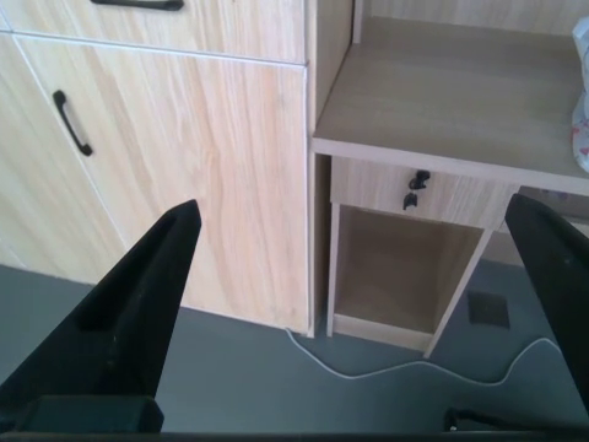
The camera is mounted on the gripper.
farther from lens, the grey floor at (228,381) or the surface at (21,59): the grey floor at (228,381)
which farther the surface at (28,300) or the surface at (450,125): the surface at (28,300)
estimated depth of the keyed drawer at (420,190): 586 millimetres
